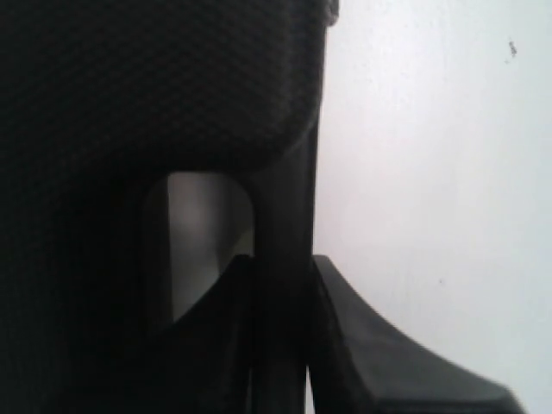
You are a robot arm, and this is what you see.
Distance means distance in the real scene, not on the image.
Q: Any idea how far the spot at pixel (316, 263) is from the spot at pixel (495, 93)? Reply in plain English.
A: Looks like 76 mm.
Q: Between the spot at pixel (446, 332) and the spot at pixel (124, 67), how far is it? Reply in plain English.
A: Close to 138 mm.
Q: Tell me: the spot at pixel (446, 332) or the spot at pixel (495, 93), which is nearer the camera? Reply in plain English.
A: The spot at pixel (495, 93), I think.
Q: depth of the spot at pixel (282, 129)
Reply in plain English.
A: 80 mm from the camera.
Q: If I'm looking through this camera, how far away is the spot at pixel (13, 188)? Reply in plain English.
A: About 79 mm from the camera.
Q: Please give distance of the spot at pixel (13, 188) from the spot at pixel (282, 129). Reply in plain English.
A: I'd say 51 mm.
